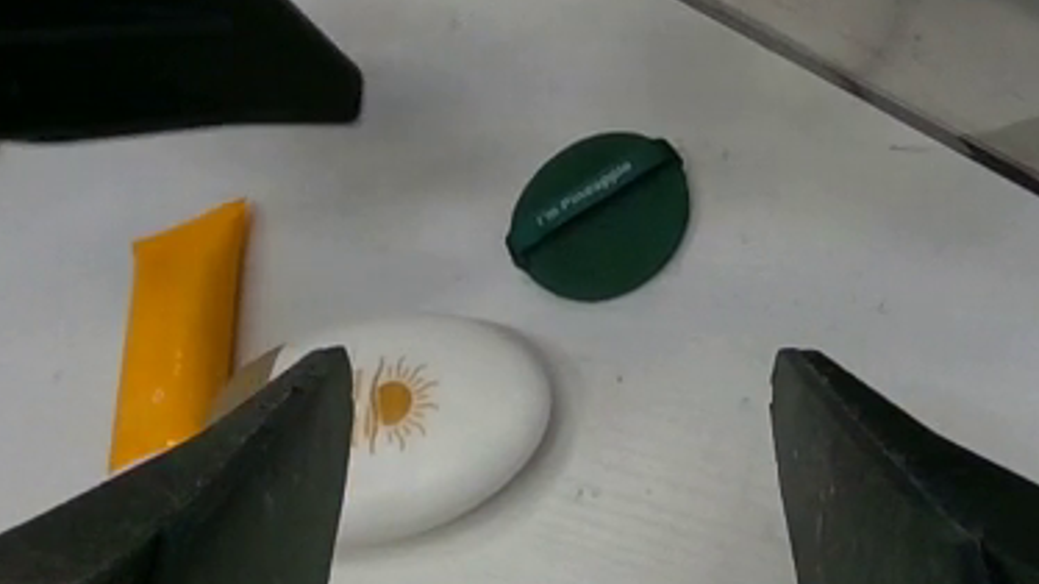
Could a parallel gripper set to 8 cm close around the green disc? yes
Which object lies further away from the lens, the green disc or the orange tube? the orange tube
